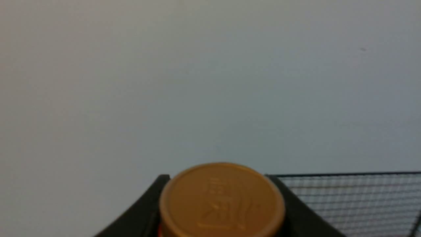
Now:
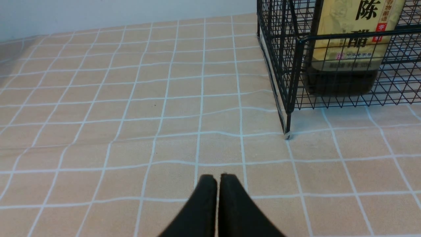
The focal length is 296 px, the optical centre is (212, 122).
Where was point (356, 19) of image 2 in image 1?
out of view
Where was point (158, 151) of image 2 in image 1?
out of view
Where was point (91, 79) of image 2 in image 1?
out of view
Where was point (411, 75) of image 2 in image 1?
out of view
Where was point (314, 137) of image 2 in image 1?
out of view
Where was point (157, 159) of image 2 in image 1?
out of view
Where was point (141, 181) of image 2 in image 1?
out of view
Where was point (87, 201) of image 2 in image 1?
out of view
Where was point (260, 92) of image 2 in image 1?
out of view
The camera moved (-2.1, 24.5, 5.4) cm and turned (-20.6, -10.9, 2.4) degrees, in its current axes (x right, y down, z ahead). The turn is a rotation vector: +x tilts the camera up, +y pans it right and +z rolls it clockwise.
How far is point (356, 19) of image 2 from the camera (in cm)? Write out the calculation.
Match in image 1: out of view, so can't triangulate
Depth by eye ≈ 26.5 cm
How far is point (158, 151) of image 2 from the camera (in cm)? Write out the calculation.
Match in image 1: out of view, so can't triangulate
Depth by eye ≈ 31.5 cm
